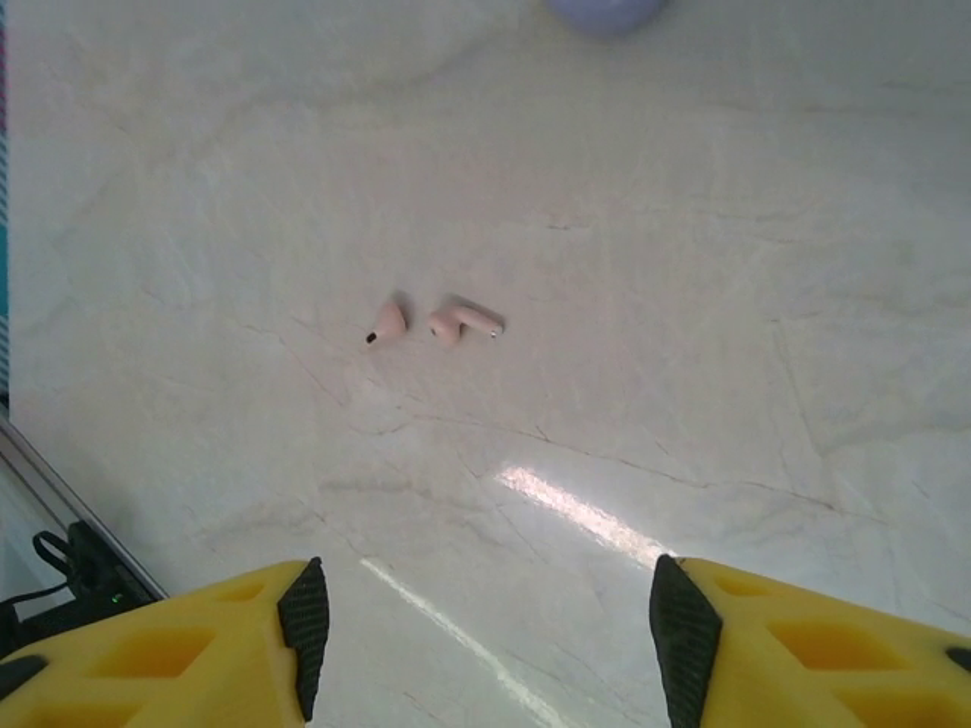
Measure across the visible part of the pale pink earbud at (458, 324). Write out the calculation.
True size ≈ 2.4 cm
Opposite edges: (431, 330), (490, 318)
Apparent size = √((490 - 431)² + (330 - 318)²) = 60 px
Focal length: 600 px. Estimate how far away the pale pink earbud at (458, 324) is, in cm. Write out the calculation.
Depth = focal length × true size / apparent size = 600 × 2.4 / 60 = 24.0 cm
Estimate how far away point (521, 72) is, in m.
0.216
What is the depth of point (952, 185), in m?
0.152
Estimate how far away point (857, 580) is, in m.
0.176
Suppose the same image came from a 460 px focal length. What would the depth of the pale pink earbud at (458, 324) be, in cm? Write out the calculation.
Depth = focal length × true size / apparent size = 460 × 2.4 / 60 = 18.4 cm
